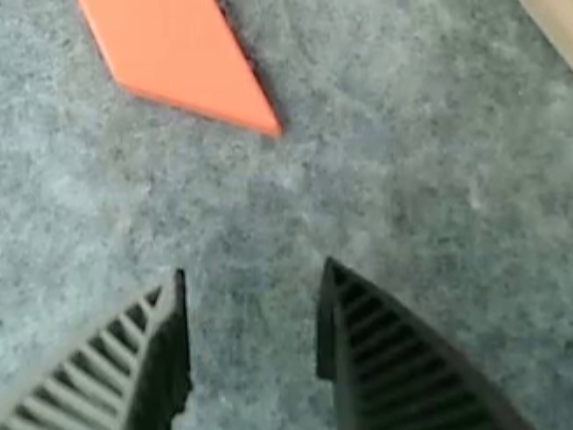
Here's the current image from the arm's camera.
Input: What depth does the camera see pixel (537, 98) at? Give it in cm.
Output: 16.1 centimeters.
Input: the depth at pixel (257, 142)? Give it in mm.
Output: 164 millimeters from the camera.
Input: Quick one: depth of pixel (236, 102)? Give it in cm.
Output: Maybe 16.1 centimeters.
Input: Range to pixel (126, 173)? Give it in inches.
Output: I'd estimate 6.5 inches.
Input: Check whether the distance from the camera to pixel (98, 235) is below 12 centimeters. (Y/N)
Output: N
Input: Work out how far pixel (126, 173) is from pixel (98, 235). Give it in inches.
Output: Somewhere around 0.5 inches.
